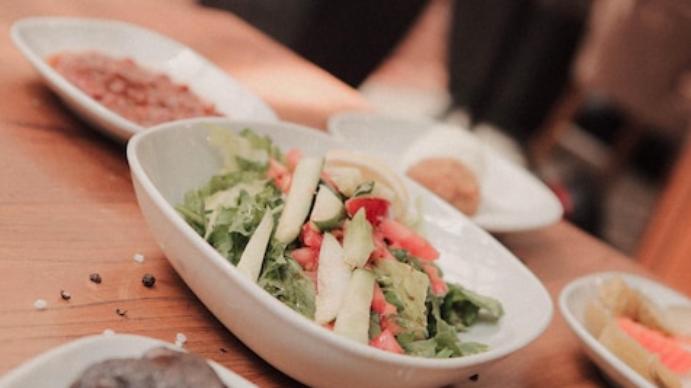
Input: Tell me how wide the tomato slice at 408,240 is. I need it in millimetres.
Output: 11 mm wide.
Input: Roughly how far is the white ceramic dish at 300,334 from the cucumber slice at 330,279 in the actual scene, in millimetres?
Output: Close to 56 mm.
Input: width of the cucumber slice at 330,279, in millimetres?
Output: roughly 15 mm
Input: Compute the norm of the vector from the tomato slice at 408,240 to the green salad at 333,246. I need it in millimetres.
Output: Close to 59 mm.
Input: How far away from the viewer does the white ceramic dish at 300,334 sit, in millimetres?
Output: Looks like 563 mm.
